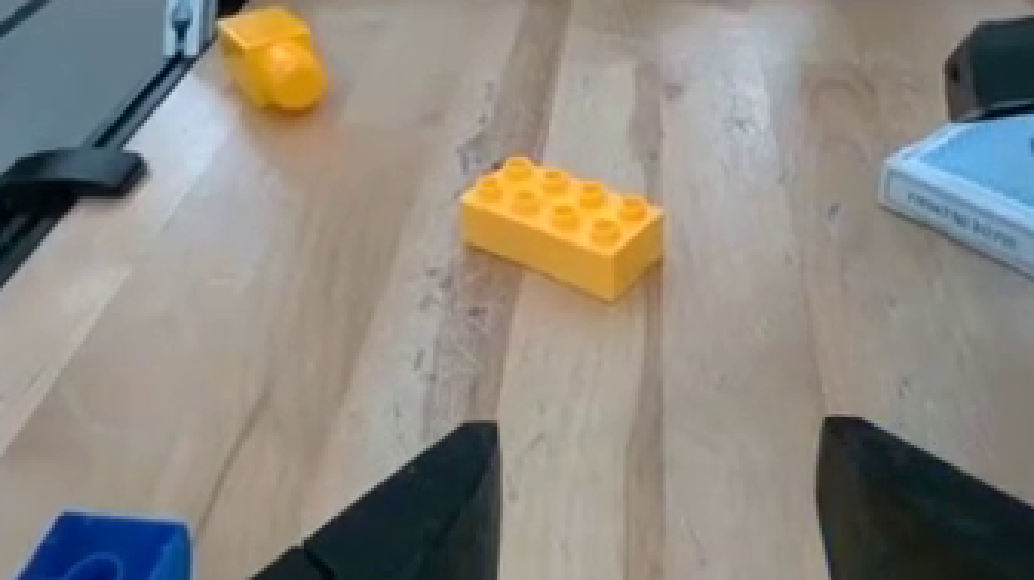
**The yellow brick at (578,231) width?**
3.6 centimeters

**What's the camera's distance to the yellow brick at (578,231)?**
32.4 centimeters

